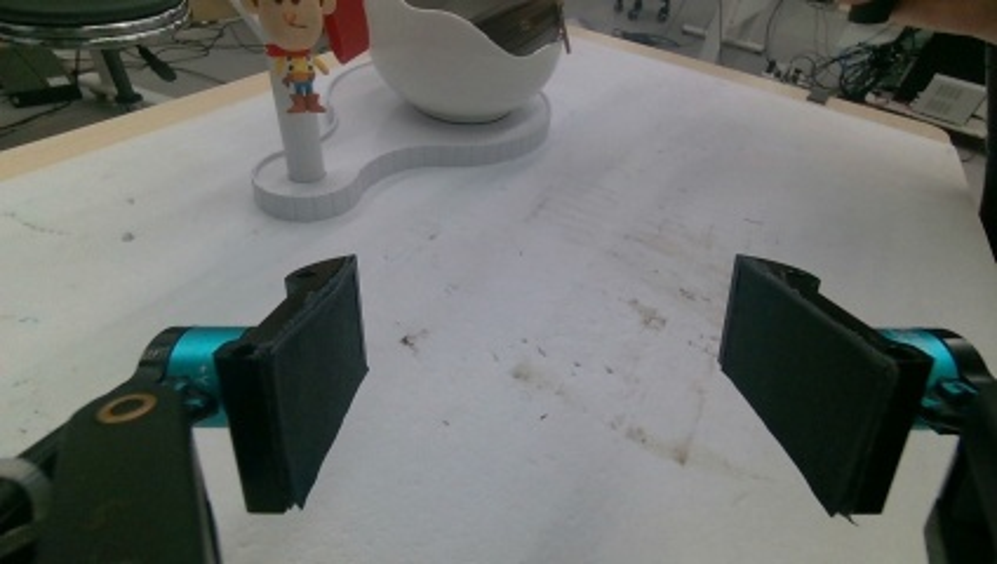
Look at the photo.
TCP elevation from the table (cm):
8.5
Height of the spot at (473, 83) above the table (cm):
5.3
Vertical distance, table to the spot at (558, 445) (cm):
0.0
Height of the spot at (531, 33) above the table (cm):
8.2
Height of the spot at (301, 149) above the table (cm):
3.1
